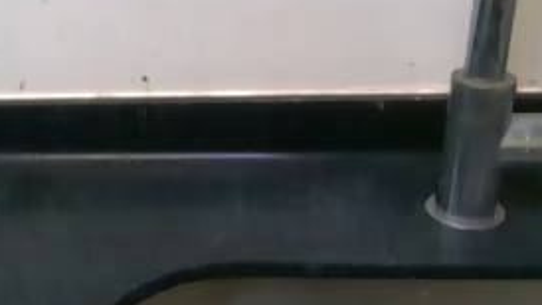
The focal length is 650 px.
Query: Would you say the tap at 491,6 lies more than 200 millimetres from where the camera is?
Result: yep
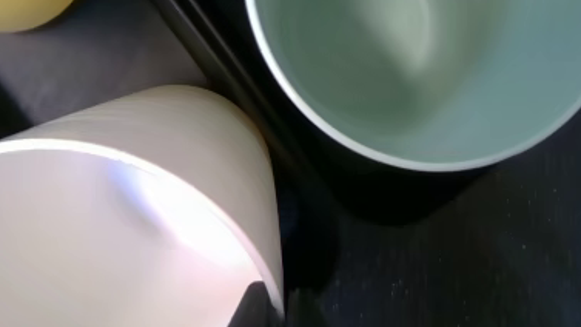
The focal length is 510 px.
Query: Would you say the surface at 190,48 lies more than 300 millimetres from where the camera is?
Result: nope
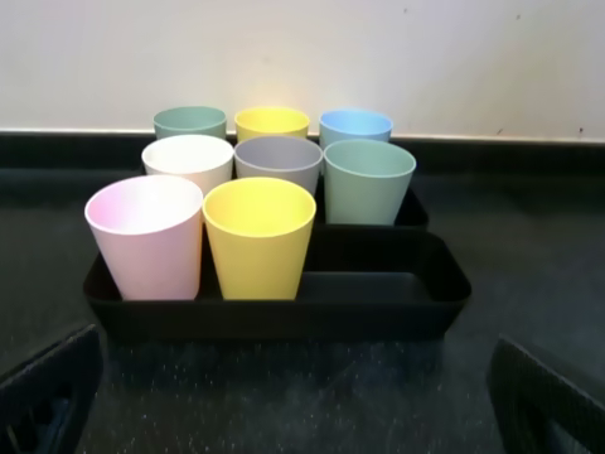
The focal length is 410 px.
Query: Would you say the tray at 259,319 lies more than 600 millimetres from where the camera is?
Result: nope
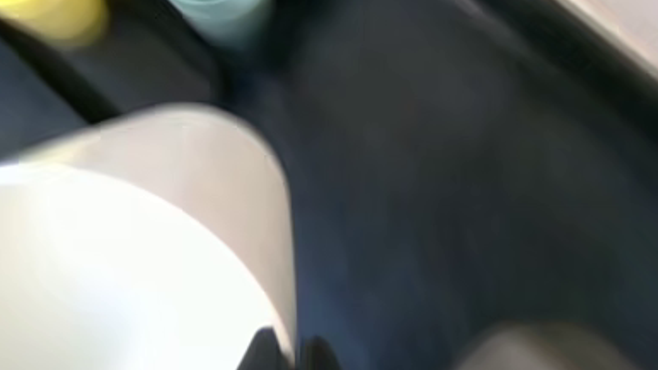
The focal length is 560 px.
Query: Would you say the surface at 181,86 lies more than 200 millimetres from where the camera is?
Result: yep
